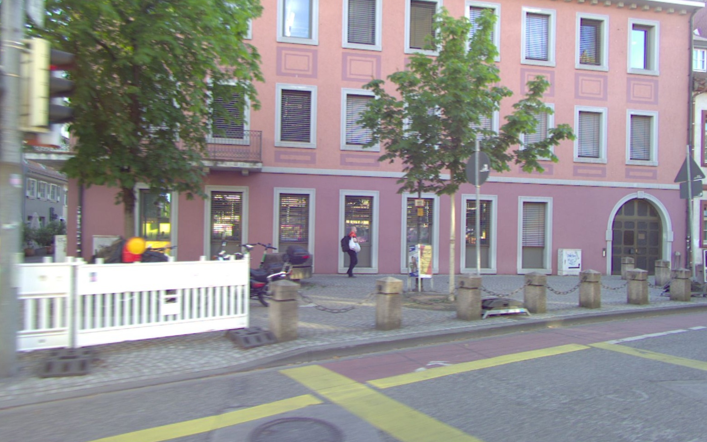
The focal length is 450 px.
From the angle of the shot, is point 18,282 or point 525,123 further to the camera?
point 525,123

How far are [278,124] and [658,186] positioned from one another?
15985 millimetres

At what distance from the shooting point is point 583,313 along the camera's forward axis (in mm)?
8720

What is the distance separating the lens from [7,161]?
4155 millimetres

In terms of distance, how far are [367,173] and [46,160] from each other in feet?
36.4

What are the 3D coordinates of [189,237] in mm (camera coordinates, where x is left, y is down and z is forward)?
(5682, 534, 15201)

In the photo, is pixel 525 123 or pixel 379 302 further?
pixel 525 123

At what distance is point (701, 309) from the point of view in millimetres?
10137

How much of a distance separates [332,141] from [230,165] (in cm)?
375

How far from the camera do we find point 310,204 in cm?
1626

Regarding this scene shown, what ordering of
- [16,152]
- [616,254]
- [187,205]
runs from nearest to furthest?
[16,152], [187,205], [616,254]

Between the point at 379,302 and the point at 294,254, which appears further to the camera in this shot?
the point at 294,254

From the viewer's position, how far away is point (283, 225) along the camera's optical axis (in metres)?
16.2

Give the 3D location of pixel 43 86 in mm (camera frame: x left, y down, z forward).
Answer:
(3117, -1294, 4329)

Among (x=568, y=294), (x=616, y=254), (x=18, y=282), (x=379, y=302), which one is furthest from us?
(x=616, y=254)

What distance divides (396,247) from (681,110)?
13806 mm

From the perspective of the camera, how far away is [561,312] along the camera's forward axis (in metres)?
8.39

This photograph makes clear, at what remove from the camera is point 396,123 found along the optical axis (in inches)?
426

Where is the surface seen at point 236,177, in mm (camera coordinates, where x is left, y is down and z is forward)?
(4150, -1463, 15647)

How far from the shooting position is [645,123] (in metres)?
19.8

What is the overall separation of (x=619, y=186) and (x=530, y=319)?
14287mm

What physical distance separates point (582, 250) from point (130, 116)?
17.4 metres

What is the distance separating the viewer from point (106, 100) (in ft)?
26.8
